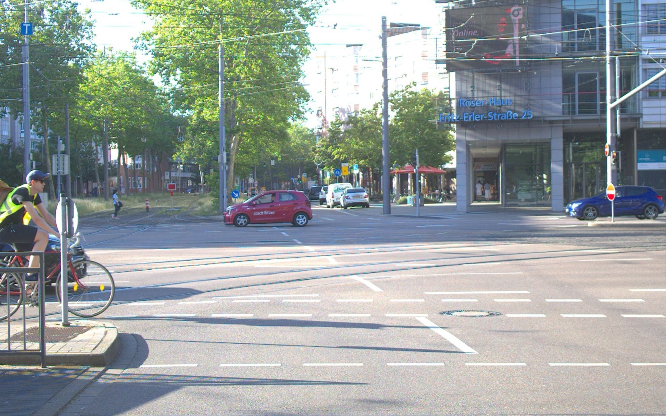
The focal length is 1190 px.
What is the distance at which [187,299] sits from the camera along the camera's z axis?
16.9 metres

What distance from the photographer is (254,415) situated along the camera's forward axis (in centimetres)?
807

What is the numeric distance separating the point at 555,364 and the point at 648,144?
5437 centimetres

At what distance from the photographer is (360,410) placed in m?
8.25

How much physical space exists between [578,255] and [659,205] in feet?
81.9

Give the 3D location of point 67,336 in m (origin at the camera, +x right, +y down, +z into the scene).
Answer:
(-2.56, 1.28, 11.55)

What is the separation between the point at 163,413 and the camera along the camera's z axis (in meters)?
8.18

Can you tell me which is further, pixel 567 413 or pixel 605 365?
pixel 605 365

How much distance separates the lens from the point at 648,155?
205 ft

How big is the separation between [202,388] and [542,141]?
60.6 meters

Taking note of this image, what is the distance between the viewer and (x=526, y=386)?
914 centimetres

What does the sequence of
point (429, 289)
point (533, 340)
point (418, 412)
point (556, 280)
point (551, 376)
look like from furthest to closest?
point (556, 280) > point (429, 289) > point (533, 340) > point (551, 376) > point (418, 412)

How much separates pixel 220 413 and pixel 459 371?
2.63 metres

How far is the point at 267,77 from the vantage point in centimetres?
7829

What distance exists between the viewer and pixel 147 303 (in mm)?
16384

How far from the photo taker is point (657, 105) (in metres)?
60.1

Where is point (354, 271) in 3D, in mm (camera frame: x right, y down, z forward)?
(430, 1224, 21649)

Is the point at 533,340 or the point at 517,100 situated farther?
the point at 517,100

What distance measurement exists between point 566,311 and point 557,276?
501 centimetres

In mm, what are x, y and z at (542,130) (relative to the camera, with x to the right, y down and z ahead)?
(11224, -3883, 63107)

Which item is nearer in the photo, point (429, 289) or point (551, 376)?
point (551, 376)

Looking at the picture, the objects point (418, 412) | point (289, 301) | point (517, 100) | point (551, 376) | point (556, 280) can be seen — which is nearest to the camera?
point (418, 412)

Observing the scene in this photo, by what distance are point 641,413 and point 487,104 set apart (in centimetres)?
5536
